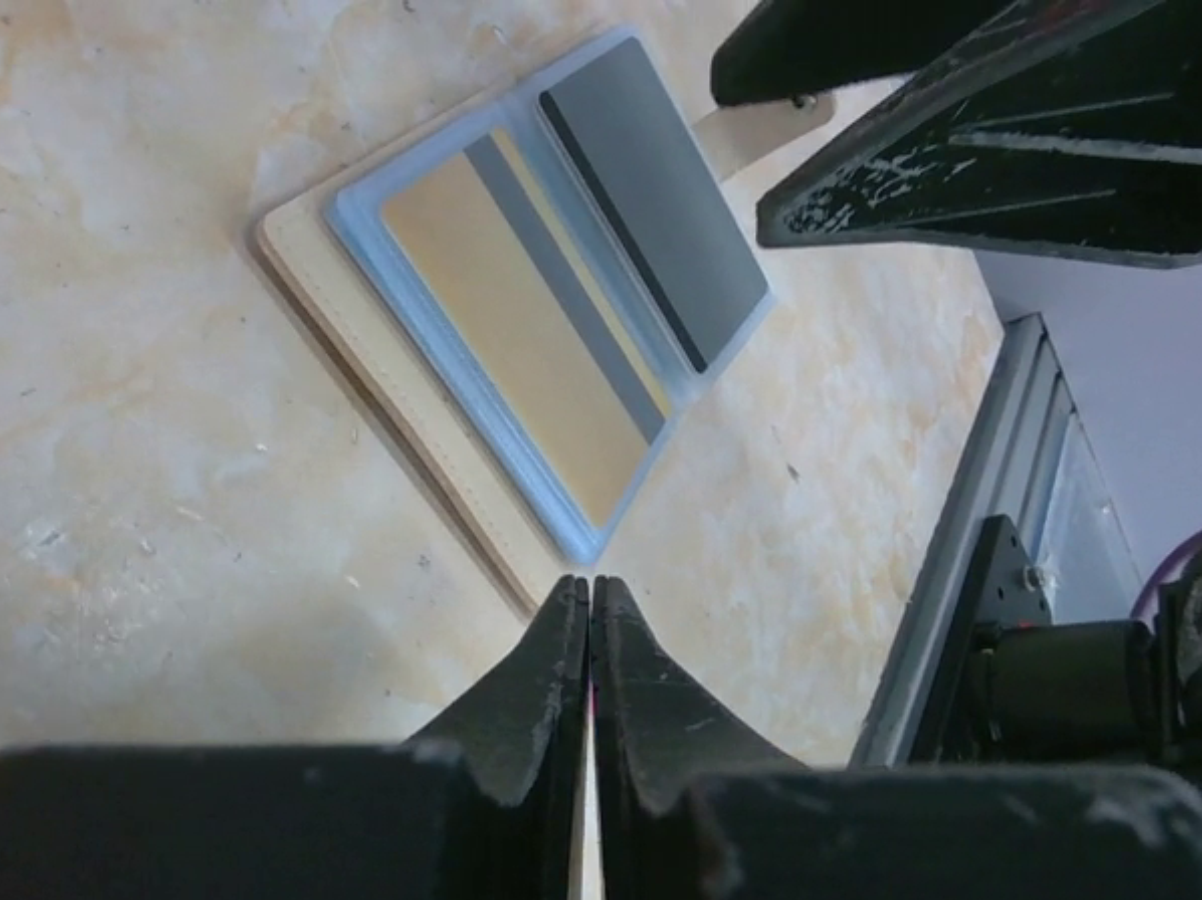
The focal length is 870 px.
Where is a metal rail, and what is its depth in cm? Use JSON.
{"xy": [981, 483], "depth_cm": 43.0}
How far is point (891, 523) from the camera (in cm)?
34.9
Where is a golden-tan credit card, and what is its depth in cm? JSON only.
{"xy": [523, 342], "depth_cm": 19.8}
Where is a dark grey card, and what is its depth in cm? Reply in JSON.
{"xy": [644, 191], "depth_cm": 24.0}
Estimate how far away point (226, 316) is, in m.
0.158
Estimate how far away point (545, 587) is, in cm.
20.1
